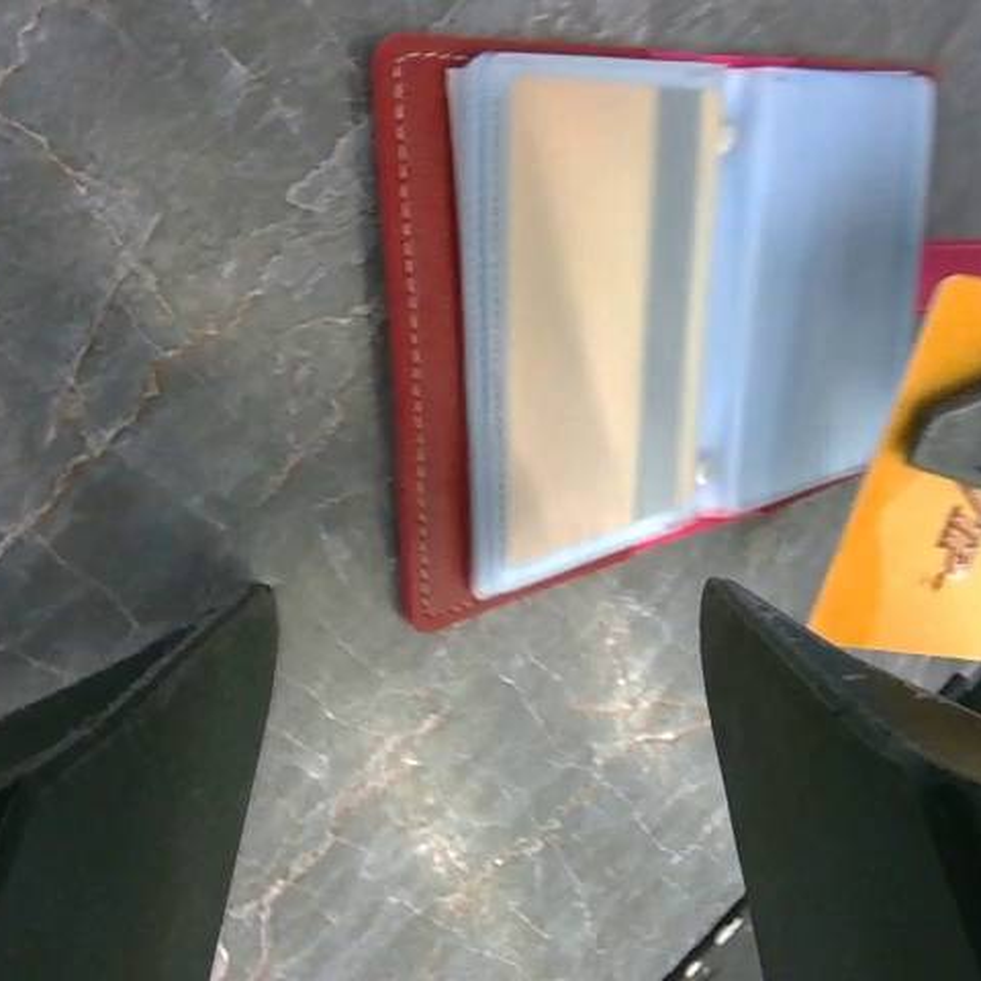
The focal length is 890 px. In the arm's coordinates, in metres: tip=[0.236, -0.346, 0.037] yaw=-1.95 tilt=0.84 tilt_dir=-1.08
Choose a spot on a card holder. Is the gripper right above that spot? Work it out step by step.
Card holder: at (695, 195)
Going straight down, the gripper lands at: (422, 570)
Error right in the image ≈ 0.060 m
Error up in the image ≈ 0.068 m
Image right, in the arm's axes = (cos(yaw), sin(yaw)) = (cos(-1.95), sin(-1.95)) = (-0.370, -0.929)
Image up, in the arm's axes = (-sin(yaw), cos(yaw)) = (0.929, -0.370)
Move = error right · image right + error up · image up = 0.060 · (-0.370, -0.929) + 0.068 · (0.929, -0.370) = (0.041, -0.081) m
New position = tip + move = (0.236, -0.346) + (0.041, -0.081) = (0.277, -0.427) m
Distance to move = √(0.041² + (-0.081)²) = 0.091 m
Lined up (within 0.02 m)? 0.091 ≥ 0.02, so no
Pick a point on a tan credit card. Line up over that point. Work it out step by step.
Tan credit card: at (949, 561)
Going straight down, the gripper lands at: (422, 570)
Error right in the image ≈ 0.109 m
Error up in the image ≈ -0.009 m
Image right, in the arm's axes = (cos(yaw), sin(yaw)) = (cos(-1.95), sin(-1.95)) = (-0.370, -0.929)
Image up, in the arm's axes = (-sin(yaw), cos(yaw)) = (0.929, -0.370)
Move = error right · image right + error up · image up = 0.109 · (-0.370, -0.929) + (-0.009) · (0.929, -0.370) = (-0.049, -0.098) m
New position = tip + move = (0.236, -0.346) + (-0.049, -0.098) = (0.187, -0.444) m
Distance to move = √((-0.049)² + (-0.098)²) = 0.110 m
Lined up before moving (within 0.02 m)? 0.110 ≥ 0.02, so no
